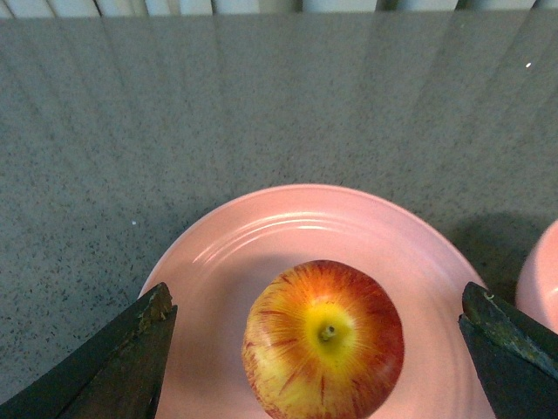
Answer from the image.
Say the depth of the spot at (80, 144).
30.0 cm
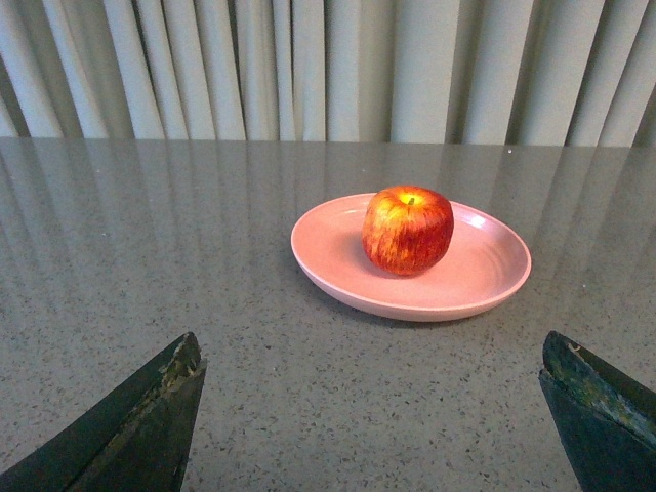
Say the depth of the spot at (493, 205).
48.8 cm
